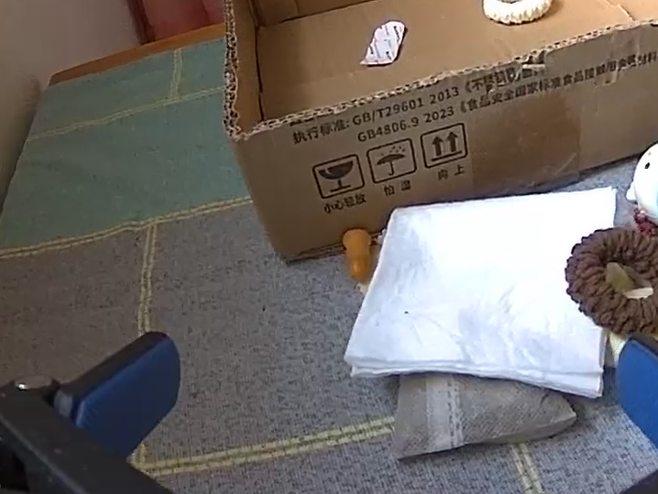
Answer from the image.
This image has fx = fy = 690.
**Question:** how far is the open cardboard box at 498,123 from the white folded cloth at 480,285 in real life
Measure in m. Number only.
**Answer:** 0.078

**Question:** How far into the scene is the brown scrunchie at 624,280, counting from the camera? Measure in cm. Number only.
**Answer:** 24.7

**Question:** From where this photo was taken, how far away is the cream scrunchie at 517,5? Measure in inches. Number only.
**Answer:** 17.1

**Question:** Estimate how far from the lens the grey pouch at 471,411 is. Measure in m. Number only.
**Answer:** 0.229

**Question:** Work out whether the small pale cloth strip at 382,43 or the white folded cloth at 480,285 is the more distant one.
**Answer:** small pale cloth strip

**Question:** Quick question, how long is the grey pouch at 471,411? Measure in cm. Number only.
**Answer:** 6.0

